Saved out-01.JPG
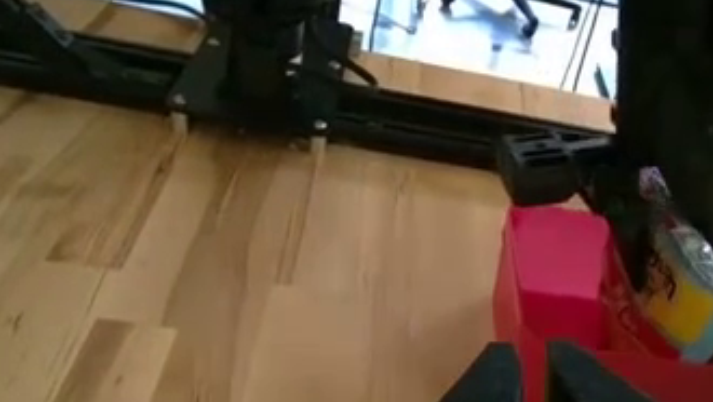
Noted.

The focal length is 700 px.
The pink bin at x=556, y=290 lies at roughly 44cm from the camera.
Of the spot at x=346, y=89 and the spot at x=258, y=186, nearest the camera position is the spot at x=258, y=186.
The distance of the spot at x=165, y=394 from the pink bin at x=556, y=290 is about 24cm.
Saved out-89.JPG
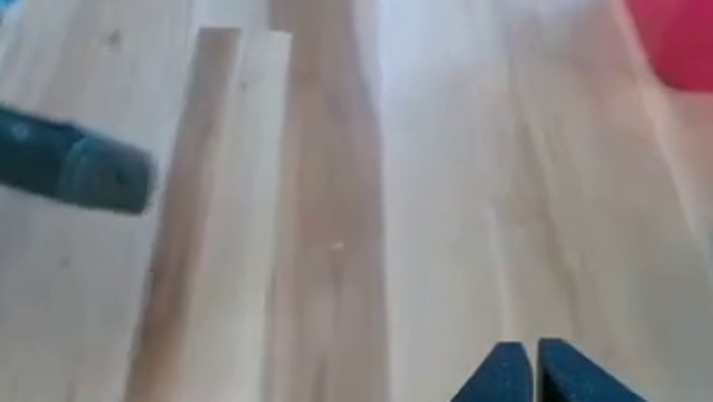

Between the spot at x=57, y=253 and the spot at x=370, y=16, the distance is 19cm.
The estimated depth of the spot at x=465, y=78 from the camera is 35cm.
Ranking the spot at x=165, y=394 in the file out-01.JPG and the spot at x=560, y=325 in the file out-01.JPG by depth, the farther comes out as the spot at x=560, y=325 in the file out-01.JPG.
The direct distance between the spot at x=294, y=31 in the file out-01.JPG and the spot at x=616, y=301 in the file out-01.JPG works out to 33cm.
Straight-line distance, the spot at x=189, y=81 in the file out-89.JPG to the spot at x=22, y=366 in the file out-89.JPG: 15cm.
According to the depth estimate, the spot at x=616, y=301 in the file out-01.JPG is 38cm from the camera.
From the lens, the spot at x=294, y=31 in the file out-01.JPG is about 57cm away.
